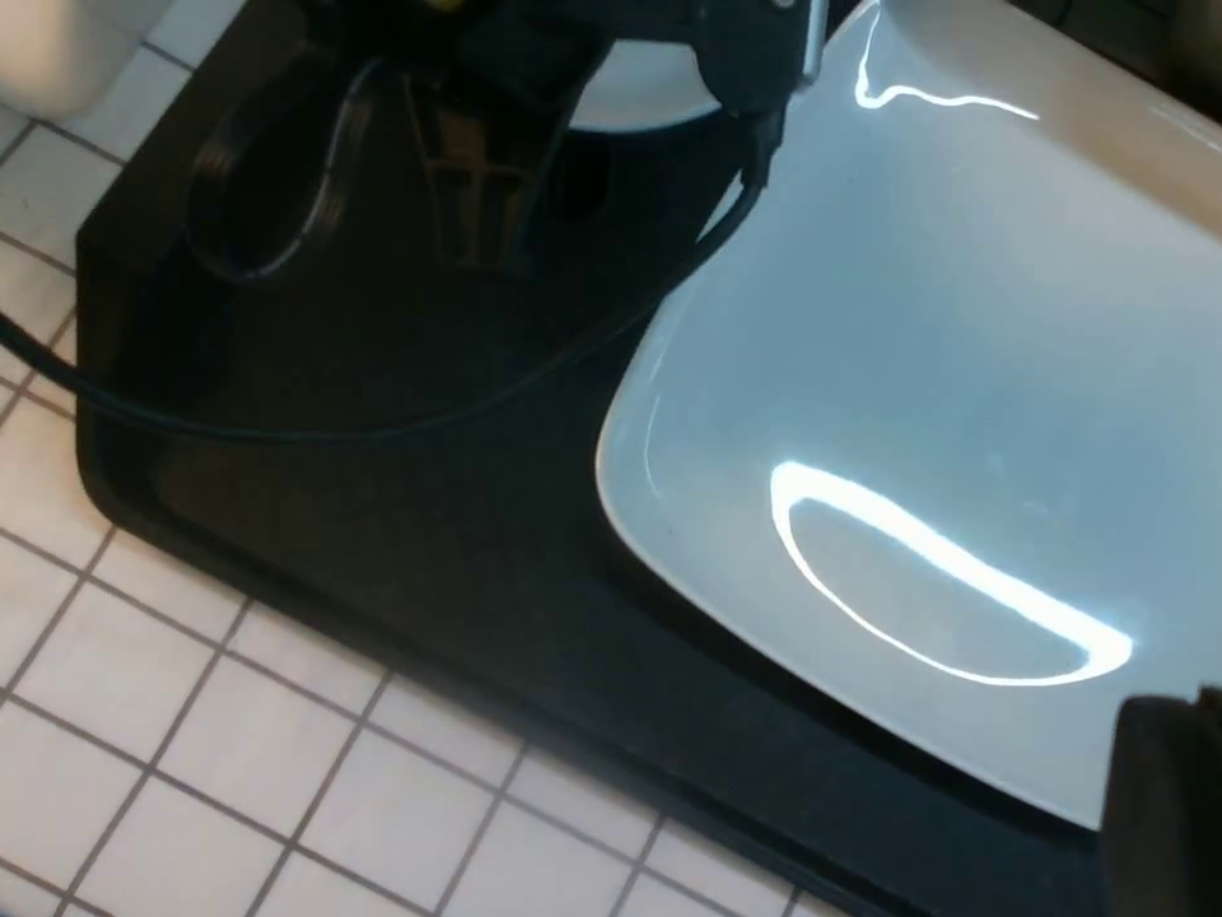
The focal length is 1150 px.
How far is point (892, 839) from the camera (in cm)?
36.6
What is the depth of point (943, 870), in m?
0.365
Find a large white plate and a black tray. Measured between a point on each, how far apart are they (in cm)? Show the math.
Large white plate: at (1011, 422), depth ≈ 39.8 cm
Black tray: at (428, 543), depth ≈ 36.7 cm
Gap in the image plane ≈ 19.6 cm
Depth gap = 39.8 - 36.7 = 3.1 cm
Distance = √(gap in the image plane² + depth gap²) = √(19.6² + 3.1²) = 19.8 cm
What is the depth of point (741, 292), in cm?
39.3
